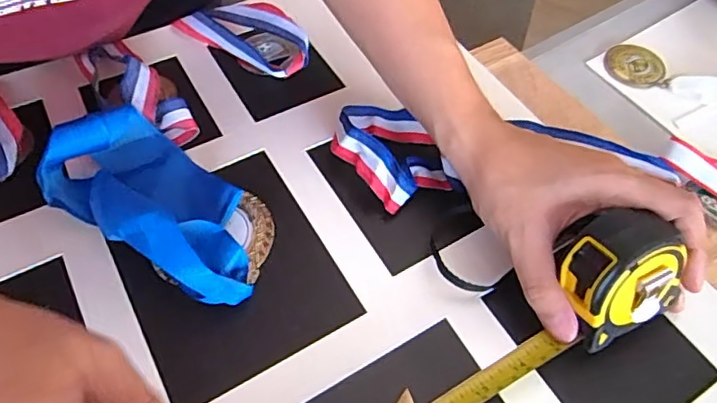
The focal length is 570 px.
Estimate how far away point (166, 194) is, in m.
0.318
